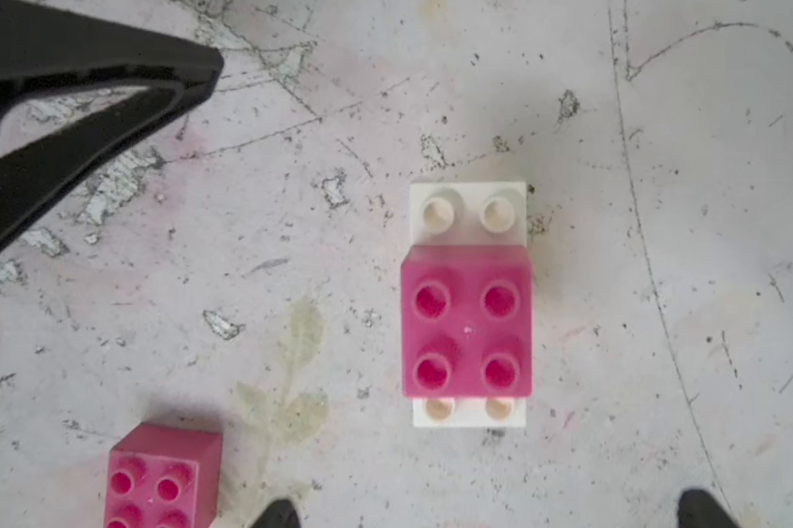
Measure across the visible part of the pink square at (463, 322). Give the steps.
Physical span ≈ 3.0 cm
Edge pixels: (403, 322), (530, 322)
Span in pixels = 530 - 403 = 127 px
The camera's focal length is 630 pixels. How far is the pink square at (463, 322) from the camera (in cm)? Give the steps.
Depth = focal length × physical span / span in pixels = 630 × 3.0 / 127 = 14.9 cm
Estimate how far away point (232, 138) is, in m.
0.23
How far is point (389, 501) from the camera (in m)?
0.24
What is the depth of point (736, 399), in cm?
23.1
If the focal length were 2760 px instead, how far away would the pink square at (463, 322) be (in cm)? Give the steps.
Depth = focal length × physical span / span in pixels = 2760 × 3.0 / 127 = 65.2 cm
